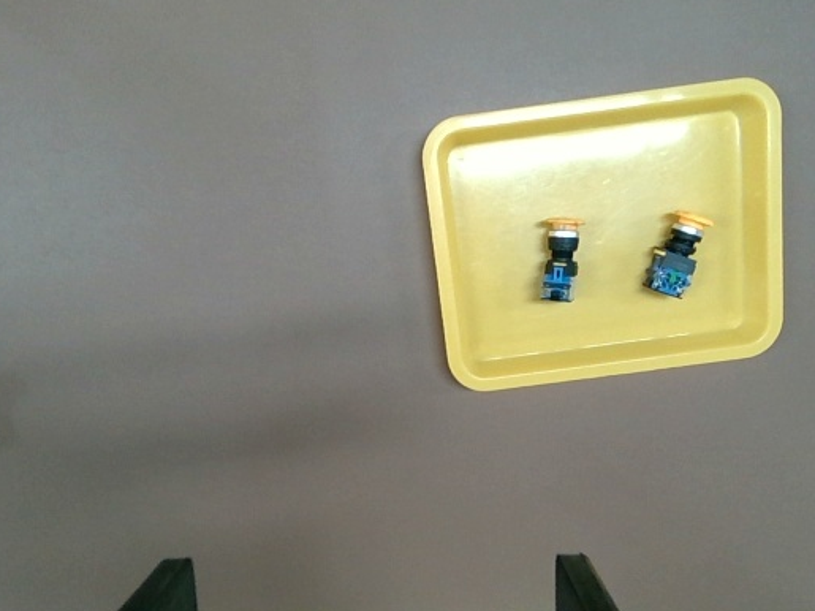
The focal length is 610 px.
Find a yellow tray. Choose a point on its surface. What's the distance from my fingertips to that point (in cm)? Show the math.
Where the fingertips would meet: pixel (376, 567), depth: about 16.4 cm
Yellow tray: pixel (622, 160), depth: about 59.1 cm
Ahead = object depth - fingertip depth = 59.1 - 16.4 = 42.7 cm
Right of the fingertips: about 21.0 cm
Down from the fingertips: about -23.8 cm
Total distance = sqrt(ahead^2 + right^2 + down^2) = sqrt(42.7^2 + 21.0^2 + (-23.8)^2) = 53.2 cm
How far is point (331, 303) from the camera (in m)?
0.622
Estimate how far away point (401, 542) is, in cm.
68.0
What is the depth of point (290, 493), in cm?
66.8
